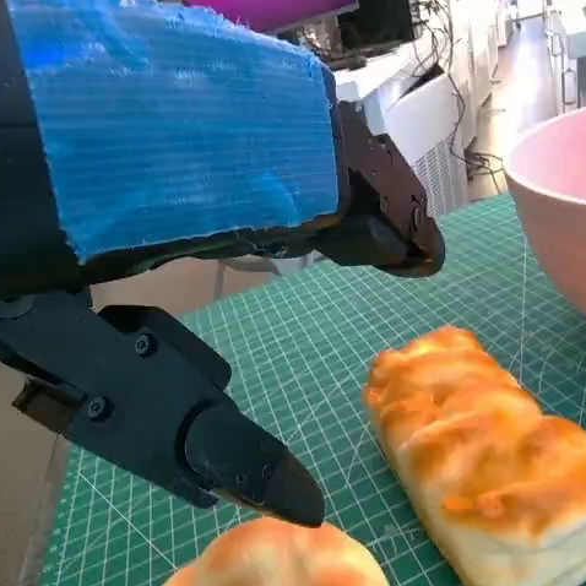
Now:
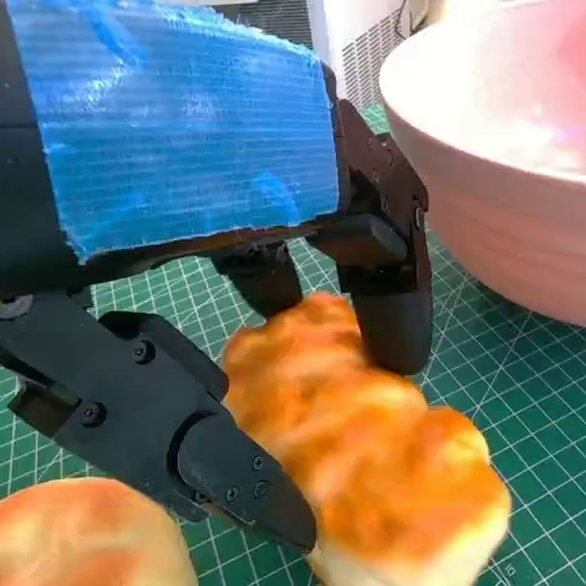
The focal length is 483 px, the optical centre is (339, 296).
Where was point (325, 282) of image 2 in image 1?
hidden
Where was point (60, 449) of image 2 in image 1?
[237, 508]
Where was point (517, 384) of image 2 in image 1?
out of view
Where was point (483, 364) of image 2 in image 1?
out of view
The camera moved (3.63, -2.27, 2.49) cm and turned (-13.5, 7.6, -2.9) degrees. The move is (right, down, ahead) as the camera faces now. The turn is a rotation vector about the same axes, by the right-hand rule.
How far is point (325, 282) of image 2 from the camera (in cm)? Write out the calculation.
In image 1: hidden, so can't triangulate
Estimated depth ≈ 24.9 cm
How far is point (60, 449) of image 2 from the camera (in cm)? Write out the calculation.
In image 1: (237, 508)
Lens distortion: small
With the camera's turn undone = (237, 508) rotated by (13.5, -7.6, 2.9) degrees = (170, 381)
Shift in x = 170 - 60 = 110 px
Pixels from centre = 170 - 339 = -169 px
Depth = (focal length × move right - pixels from centre × move ahead) / shift = (483 × 3.63 - (-169) × 2.49) / 110 = (1753.29 - (-420.81)) / 110 = 2174.1 / 110 = 19.8 cm
